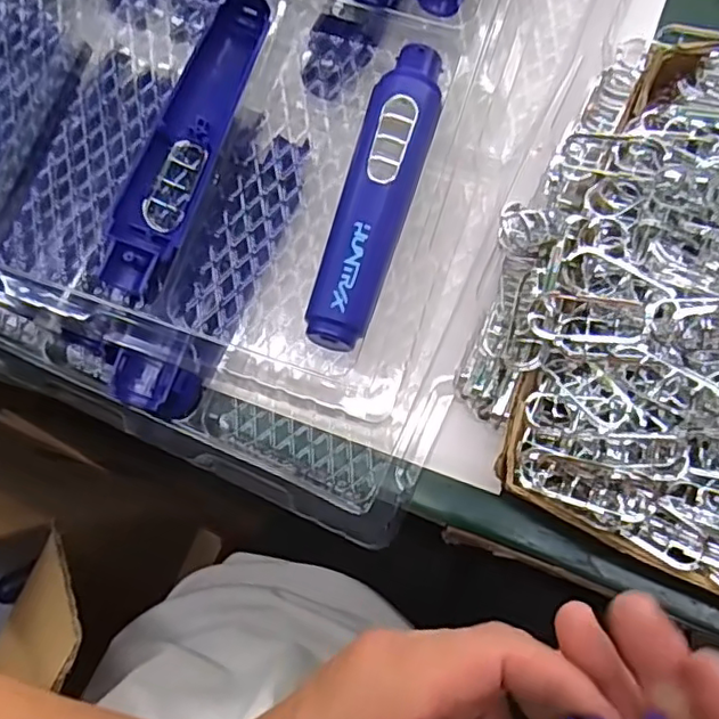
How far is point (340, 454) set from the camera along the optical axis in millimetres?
363

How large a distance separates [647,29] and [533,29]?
2.50 inches

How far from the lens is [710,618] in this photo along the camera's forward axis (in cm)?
32.3

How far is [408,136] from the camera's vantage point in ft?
1.136

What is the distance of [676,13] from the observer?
1.271 ft

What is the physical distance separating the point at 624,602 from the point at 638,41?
1.021 feet

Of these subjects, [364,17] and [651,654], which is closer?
[651,654]

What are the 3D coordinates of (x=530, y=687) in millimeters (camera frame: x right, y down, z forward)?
(57, 110, 223)

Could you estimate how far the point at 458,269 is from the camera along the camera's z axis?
0.373 meters

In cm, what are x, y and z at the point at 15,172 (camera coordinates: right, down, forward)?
(-18.9, -10.3, 36.7)

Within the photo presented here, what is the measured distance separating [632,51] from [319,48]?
177mm

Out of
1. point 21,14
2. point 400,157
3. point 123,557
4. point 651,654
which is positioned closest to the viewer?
point 651,654

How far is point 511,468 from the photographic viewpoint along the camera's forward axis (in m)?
0.312

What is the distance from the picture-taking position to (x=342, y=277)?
327mm

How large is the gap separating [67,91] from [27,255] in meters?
0.097

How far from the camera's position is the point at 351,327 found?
13.07 inches

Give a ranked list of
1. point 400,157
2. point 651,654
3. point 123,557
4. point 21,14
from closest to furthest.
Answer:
point 651,654, point 400,157, point 21,14, point 123,557

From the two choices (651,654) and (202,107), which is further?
(202,107)

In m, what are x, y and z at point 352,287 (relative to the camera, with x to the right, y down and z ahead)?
(-0.003, -0.035, 0.329)

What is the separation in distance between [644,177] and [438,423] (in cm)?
15.9

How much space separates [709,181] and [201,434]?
0.278m

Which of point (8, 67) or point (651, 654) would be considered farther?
point (8, 67)

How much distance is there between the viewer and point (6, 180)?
36.7cm
